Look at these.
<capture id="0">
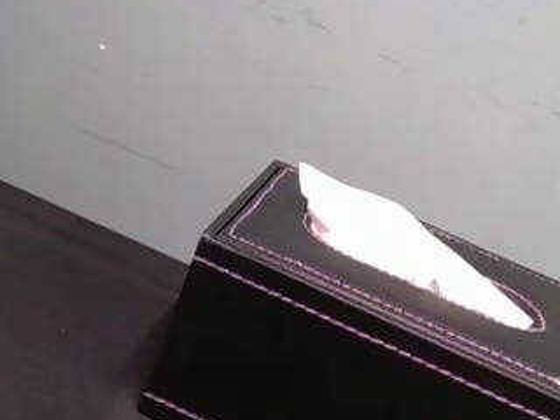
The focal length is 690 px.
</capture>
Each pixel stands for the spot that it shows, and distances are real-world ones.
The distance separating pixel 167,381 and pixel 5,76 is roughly 53.4 cm.
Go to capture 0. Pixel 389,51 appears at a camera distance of 62.9 cm.
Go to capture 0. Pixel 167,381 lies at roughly 29.6 cm from the camera.
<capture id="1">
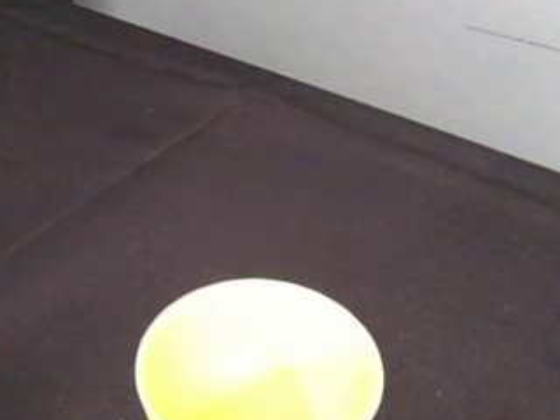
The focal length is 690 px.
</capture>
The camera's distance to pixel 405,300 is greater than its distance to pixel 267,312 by 11.9 cm.
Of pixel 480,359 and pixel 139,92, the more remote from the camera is pixel 139,92.
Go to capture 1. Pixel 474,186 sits 39.2 cm from the camera.
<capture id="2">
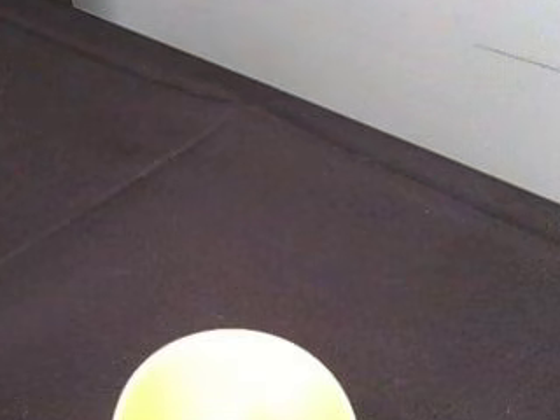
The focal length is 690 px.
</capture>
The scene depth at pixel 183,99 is 45.2 cm.
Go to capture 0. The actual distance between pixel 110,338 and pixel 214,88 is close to 37.5 cm.
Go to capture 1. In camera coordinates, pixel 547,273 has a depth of 33.8 cm.
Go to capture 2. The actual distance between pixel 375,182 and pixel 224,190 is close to 8.3 cm.
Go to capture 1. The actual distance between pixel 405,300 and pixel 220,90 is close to 21.7 cm.
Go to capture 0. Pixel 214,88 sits 67.3 cm from the camera.
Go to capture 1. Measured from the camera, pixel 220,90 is 47.0 cm away.
